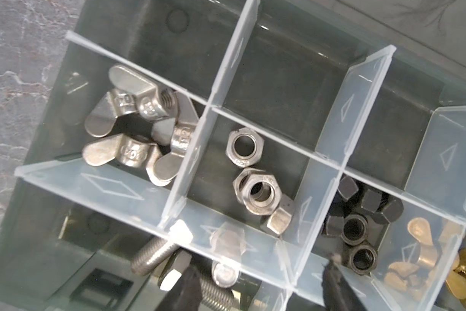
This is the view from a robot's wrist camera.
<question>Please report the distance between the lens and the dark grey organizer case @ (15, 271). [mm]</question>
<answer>Somewhere near 143 millimeters.</answer>
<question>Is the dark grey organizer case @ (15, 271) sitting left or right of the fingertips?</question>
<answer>Left, as far as I can tell.</answer>
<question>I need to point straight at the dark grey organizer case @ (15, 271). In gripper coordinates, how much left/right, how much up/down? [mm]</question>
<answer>You'd move 134 millimeters to the left and 40 millimeters down.</answer>
